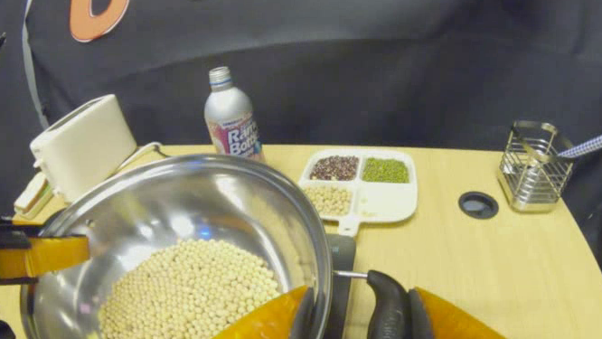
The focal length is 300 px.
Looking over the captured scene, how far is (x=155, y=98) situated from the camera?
70.9cm

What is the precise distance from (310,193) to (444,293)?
0.224m

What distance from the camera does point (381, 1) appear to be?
0.448 meters

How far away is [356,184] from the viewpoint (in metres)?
0.386

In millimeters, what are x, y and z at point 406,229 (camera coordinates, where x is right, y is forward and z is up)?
(117, 307, -77)

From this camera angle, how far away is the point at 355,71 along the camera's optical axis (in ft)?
1.788

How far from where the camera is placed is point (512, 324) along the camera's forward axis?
170 millimetres

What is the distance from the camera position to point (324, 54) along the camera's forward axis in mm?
543

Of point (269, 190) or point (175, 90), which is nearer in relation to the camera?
point (269, 190)

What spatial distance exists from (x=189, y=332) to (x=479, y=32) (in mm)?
638

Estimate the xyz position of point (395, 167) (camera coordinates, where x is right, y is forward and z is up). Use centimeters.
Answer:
(13.6, 40.7, 0.4)

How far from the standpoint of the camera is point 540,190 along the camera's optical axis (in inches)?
10.21

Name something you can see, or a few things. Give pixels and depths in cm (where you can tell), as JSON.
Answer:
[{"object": "black induction cooktop", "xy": [341, 253], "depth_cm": 24.4}, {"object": "steel pot", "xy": [182, 212], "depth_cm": 25.5}, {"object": "divided dish", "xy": [362, 185], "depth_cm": 38.1}, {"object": "wire holder", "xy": [534, 167]}]

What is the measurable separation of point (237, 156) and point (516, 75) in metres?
0.543

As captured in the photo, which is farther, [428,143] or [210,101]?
[428,143]

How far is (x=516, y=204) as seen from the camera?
0.285m

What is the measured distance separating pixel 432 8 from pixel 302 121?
1.270 feet

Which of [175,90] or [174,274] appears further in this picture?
[175,90]
